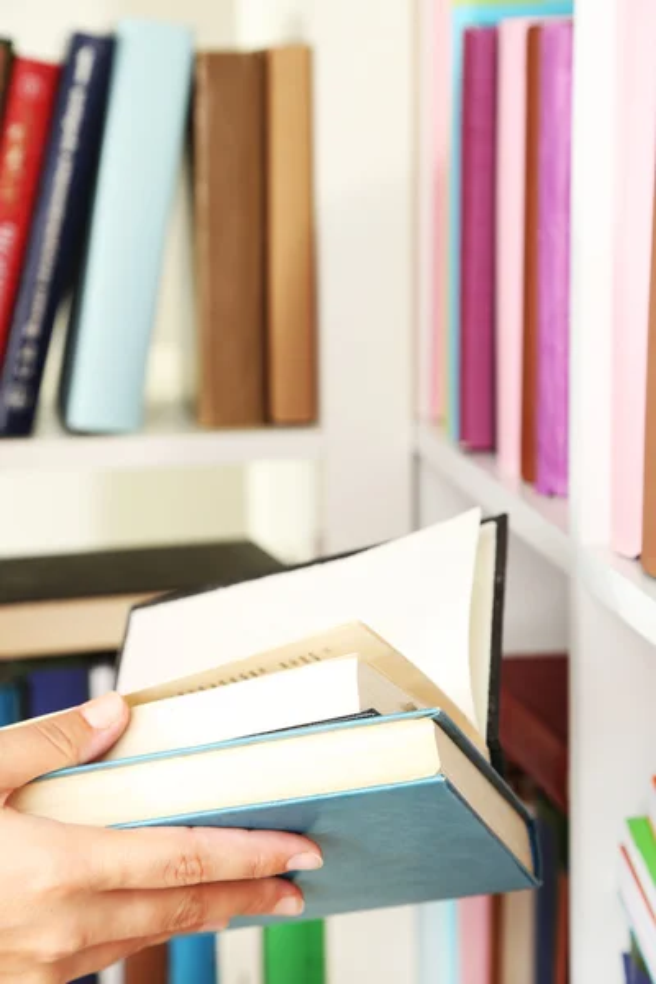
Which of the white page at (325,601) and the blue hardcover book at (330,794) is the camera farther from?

The white page.

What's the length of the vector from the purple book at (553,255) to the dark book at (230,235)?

Approximately 28.6cm.

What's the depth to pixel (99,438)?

Approximately 110.6cm.

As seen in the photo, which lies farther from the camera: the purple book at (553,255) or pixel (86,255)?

Pixel (86,255).

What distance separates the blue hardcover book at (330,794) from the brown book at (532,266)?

Approximately 29.9cm.

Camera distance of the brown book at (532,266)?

Approximately 89.6cm.

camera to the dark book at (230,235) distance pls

Approximately 110.1cm.

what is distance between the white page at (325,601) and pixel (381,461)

Approximately 29.7cm.

